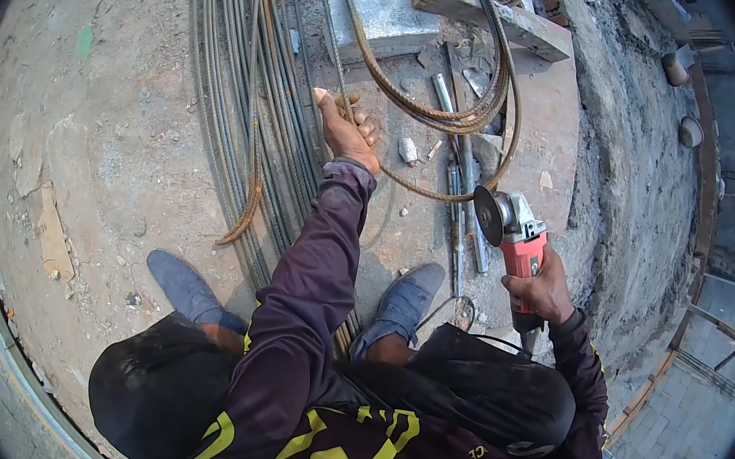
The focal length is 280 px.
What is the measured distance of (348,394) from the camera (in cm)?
36.5

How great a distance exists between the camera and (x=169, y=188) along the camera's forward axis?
1.442 ft

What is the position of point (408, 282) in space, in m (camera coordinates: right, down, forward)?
(0.087, 0.112, 0.575)

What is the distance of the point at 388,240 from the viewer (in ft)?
1.904

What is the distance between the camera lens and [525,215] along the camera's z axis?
320mm

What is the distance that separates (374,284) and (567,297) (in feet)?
1.289

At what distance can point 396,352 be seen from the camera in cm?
49.6

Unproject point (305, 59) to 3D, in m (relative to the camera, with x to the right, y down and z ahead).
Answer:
(-0.114, -0.312, 0.428)

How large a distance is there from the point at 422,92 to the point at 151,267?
0.660 m

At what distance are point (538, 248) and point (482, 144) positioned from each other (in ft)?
0.983

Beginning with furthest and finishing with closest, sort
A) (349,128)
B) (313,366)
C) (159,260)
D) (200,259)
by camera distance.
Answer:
(200,259) > (159,260) > (349,128) > (313,366)

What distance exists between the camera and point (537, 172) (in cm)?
53.2

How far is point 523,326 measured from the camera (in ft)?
1.227

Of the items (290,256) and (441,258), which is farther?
(441,258)

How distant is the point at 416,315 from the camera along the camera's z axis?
22.71 inches

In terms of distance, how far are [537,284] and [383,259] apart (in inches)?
13.09

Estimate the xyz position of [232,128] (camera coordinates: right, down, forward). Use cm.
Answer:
(-24.7, -18.6, 44.0)

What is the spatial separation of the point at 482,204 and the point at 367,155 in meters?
0.169

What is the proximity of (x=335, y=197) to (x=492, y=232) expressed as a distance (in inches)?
8.24

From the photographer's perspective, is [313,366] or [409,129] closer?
[313,366]

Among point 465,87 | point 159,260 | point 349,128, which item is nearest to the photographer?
point 349,128

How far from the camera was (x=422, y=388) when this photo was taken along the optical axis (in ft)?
1.093

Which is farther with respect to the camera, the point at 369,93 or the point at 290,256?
the point at 369,93
